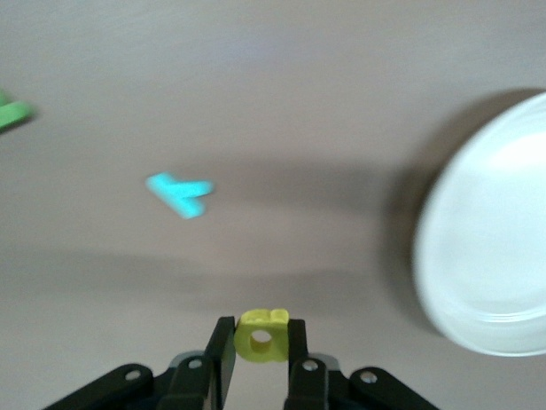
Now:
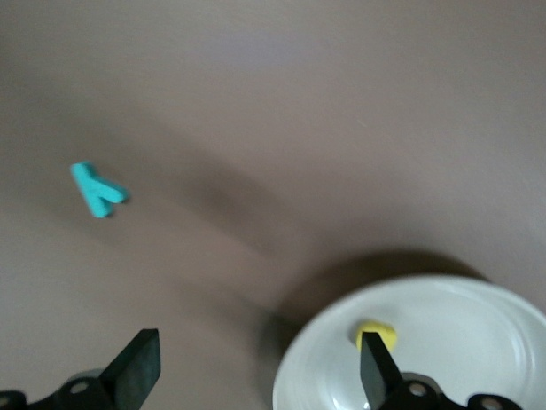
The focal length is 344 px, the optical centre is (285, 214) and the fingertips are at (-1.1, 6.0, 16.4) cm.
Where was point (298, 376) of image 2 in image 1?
[439, 272]
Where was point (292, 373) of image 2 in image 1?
[433, 270]
